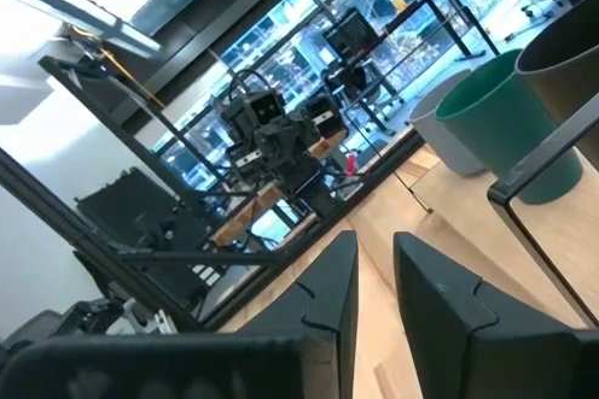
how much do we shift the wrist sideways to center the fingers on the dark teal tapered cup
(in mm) Right: 90 millimetres.
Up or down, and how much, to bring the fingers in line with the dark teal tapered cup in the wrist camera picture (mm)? Up: 3 millimetres.
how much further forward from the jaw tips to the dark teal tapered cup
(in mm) 176 millimetres.
